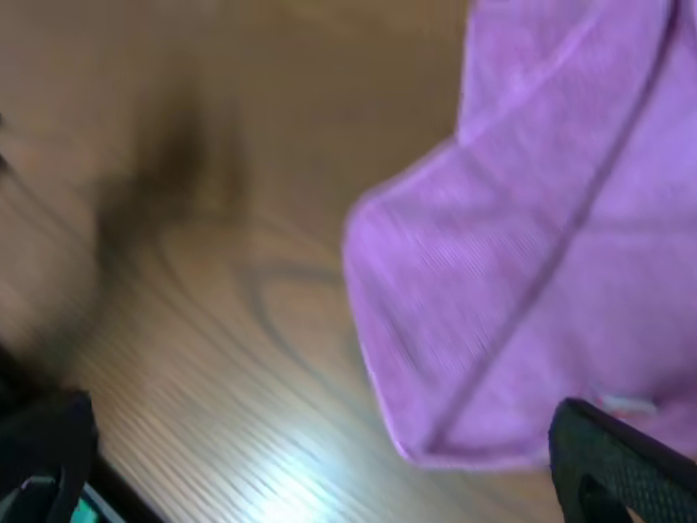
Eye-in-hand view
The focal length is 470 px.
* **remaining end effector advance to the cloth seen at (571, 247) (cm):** 16.5
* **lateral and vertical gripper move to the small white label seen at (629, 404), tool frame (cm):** right by 14.7 and down by 8.4
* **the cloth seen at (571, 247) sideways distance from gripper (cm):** right by 13.7
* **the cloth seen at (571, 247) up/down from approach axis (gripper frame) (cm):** down by 2.9
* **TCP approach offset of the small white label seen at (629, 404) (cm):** 10.3
